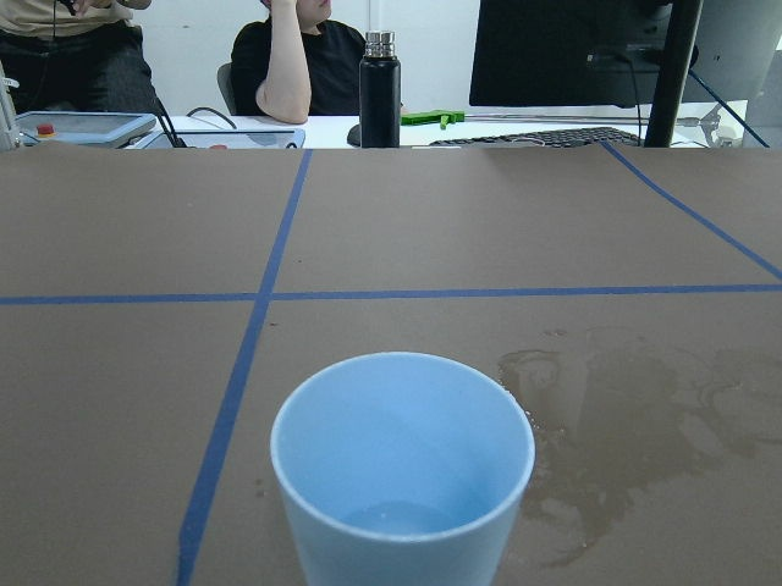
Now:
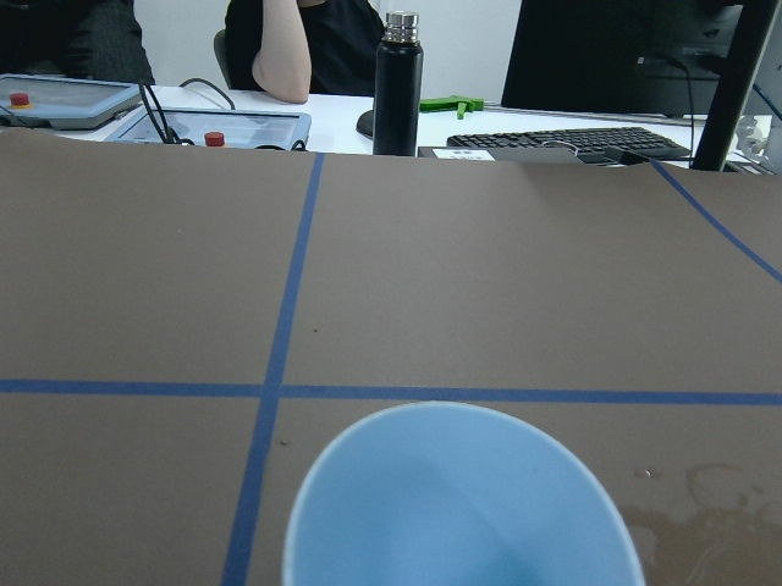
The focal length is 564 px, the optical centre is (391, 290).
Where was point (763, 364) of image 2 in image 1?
[667, 270]
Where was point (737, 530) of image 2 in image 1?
[620, 363]
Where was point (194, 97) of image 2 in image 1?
[200, 123]
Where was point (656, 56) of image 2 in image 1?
[604, 53]
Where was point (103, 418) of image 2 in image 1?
[134, 314]
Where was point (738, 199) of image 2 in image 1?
[674, 165]
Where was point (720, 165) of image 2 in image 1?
[667, 145]
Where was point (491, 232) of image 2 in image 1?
[452, 195]
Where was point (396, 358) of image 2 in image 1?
[364, 274]
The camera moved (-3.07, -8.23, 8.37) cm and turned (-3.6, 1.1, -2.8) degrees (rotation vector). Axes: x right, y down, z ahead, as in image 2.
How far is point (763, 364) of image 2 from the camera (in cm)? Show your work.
Same point in image 1: (667, 270)
Lens distortion: small
Without the rotation = (667, 270) rotated by (3.6, -1.1, 2.8) degrees = (656, 248)
Shift in y = 248 − 364 = -116 px
Pixels from centre = 248 − 290 = -42 px
Depth = (focal length × move down − pixels from centre × move ahead) ÷ shift = (564 × (-8.23) − (-42) × 8.37) ÷ (-116) = (-4641.72 − (-351.54)) ÷ (-116) = -4290.18 ÷ (-116) = 37.0 cm
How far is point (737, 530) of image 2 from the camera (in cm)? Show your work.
Same point in image 1: (620, 363)
Lens distortion: small
Without the rotation = (620, 363) rotated by (3.6, -1.1, 2.8) degrees = (603, 337)
Shift in y = 337 − 530 = -193 px
Pixels from centre = 337 − 290 = 47 px
Depth = (focal length × move down − pixels from centre × move ahead) ÷ shift = (564 × (-8.23) − 47 × 8.37) ÷ (-193) = (-4641.72 − 393.39) ÷ (-193) = -5035.11 ÷ (-193) = 26.1 cm
